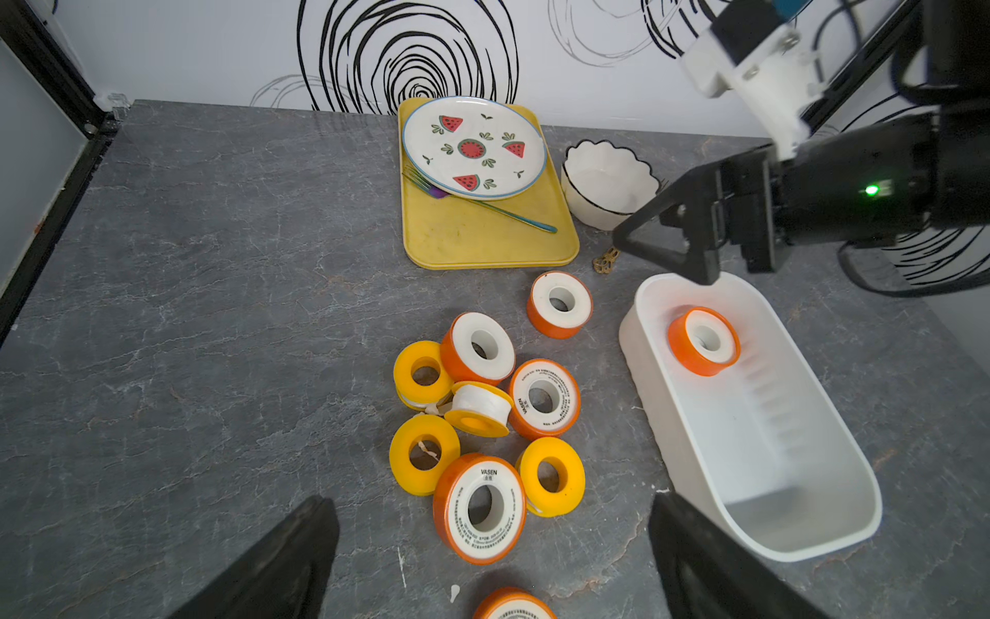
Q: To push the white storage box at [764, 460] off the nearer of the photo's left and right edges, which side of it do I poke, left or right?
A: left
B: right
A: A
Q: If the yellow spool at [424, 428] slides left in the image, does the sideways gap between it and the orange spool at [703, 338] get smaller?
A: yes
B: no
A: B
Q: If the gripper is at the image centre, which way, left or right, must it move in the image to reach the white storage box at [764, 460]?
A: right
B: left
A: A
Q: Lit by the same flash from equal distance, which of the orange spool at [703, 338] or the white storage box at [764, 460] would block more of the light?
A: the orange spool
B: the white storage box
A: B
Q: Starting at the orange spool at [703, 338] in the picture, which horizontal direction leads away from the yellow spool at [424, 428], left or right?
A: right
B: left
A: A
